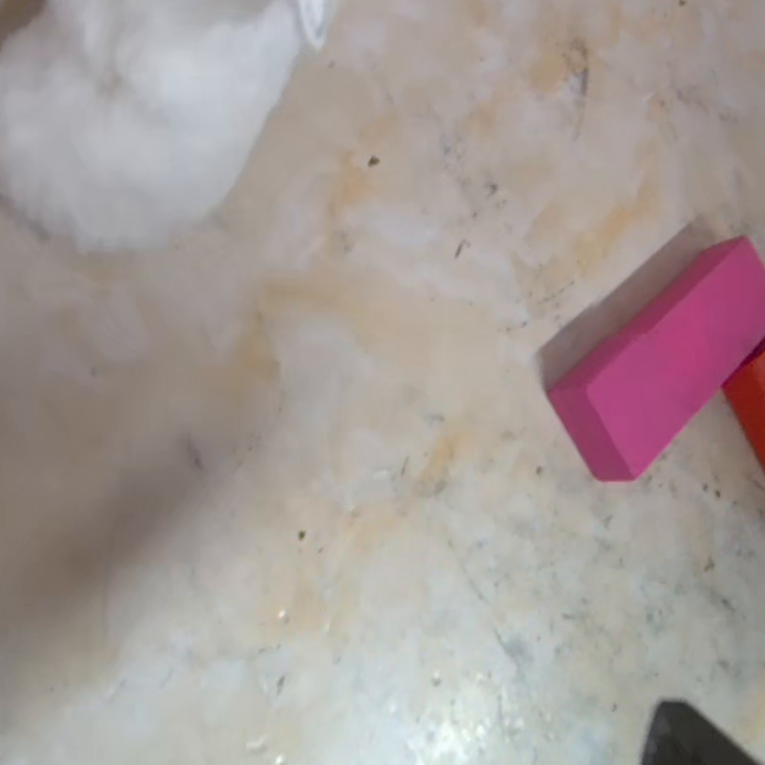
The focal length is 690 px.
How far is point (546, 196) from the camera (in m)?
0.212
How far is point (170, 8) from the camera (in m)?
0.107
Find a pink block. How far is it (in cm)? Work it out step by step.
Position in the image: (663, 365)
Endpoints: (635, 318), (709, 399)
Apparent size = √((709 − 635)² + (399 − 318)²) = 110 px
True size ≈ 3.2 cm
Distance from the camera = focal length × true size / apparent size = 690 × 3.2 / 110 = 20.1 cm
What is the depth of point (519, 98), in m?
0.214
